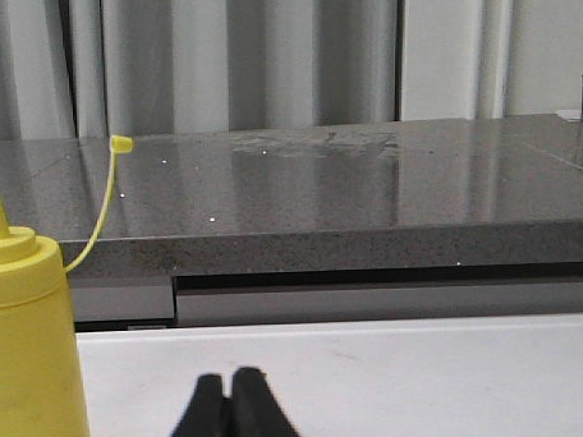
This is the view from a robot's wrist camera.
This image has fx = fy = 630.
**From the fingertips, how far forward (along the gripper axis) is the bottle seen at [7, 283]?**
Around 20.0 cm to go.

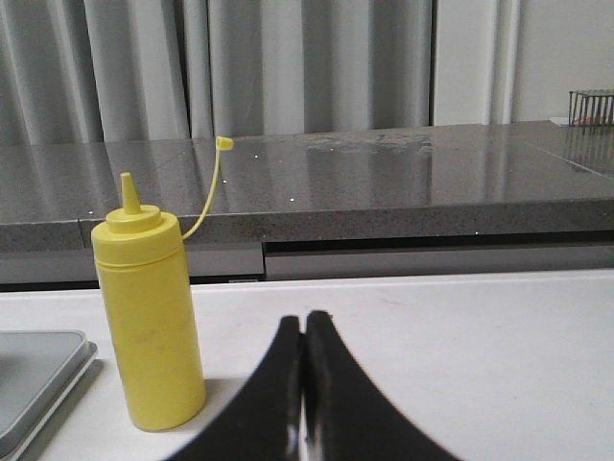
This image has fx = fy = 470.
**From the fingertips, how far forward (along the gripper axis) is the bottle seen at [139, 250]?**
Around 20.1 cm to go.

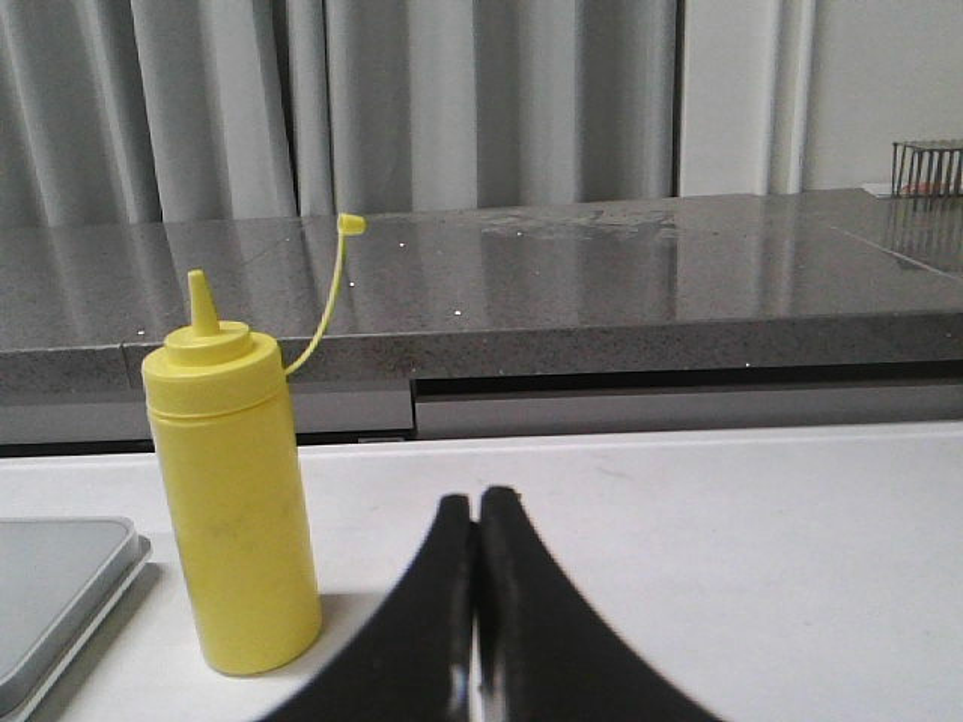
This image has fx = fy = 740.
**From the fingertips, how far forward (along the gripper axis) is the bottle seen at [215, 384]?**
Around 20.0 cm to go.

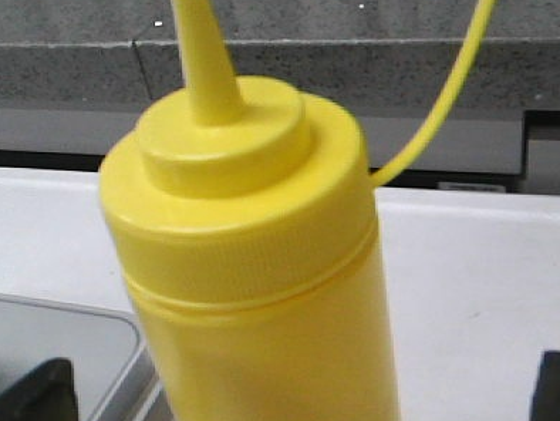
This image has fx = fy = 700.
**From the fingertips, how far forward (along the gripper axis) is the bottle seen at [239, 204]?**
Around 3.4 cm to go.

